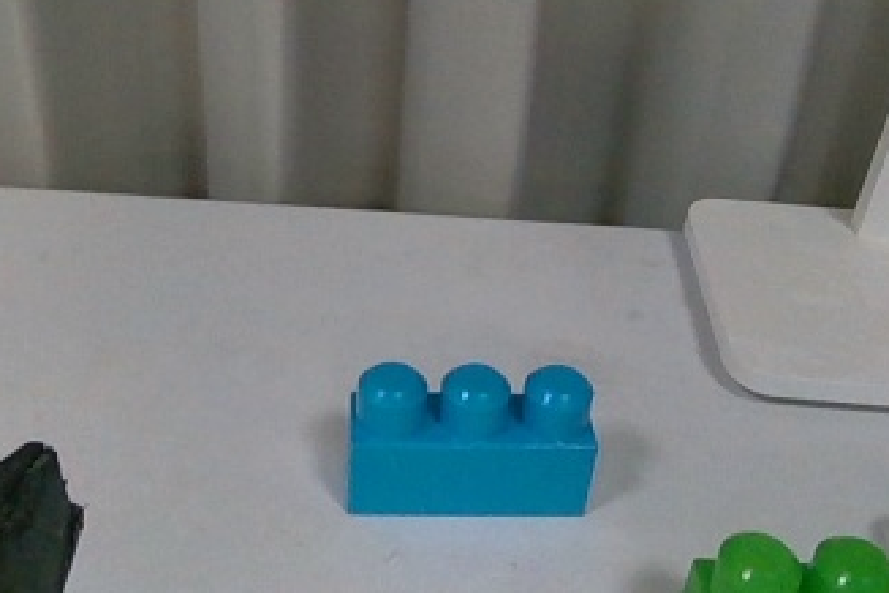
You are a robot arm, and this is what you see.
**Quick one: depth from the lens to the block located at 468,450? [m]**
~0.42 m

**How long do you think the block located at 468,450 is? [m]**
~0.10 m

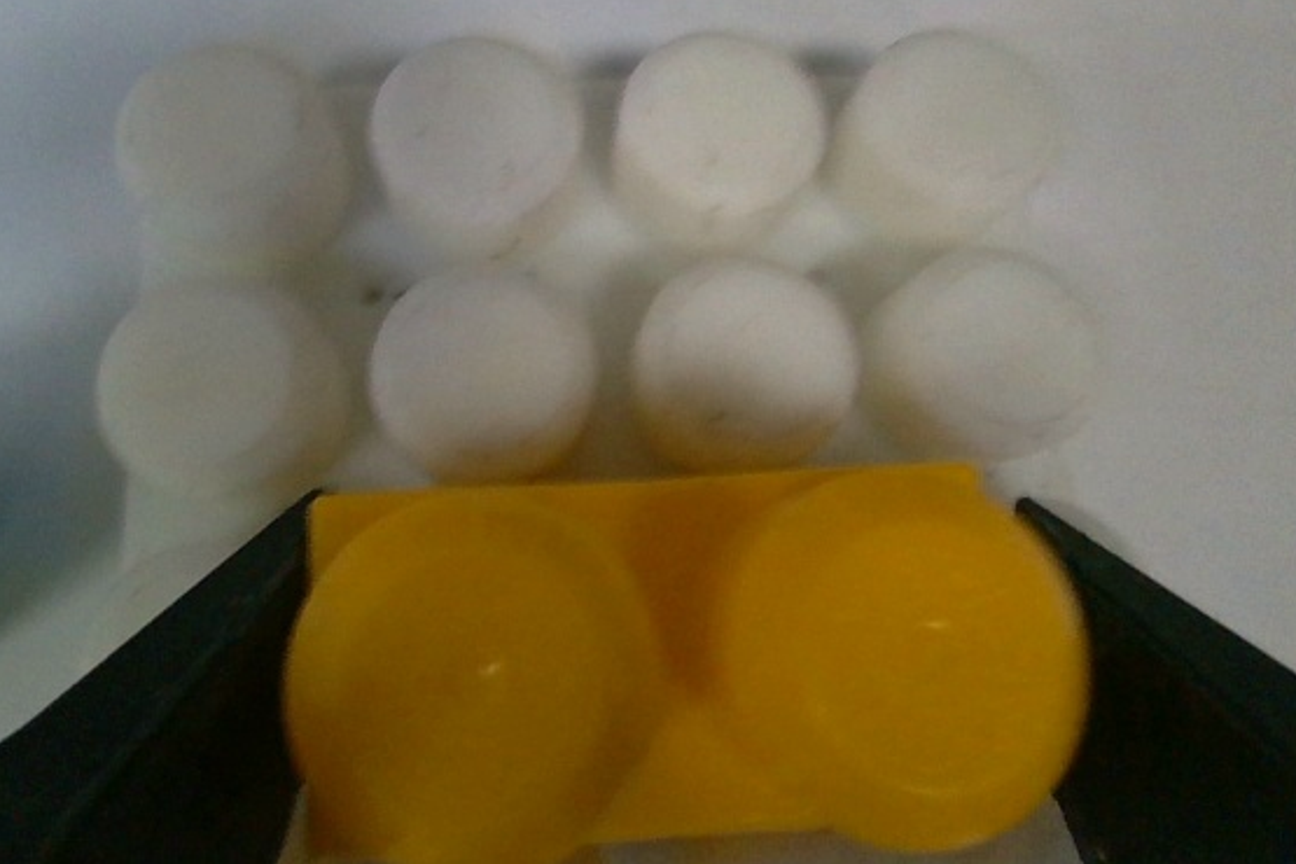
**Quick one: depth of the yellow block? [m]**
~0.07 m

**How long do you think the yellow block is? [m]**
~0.06 m

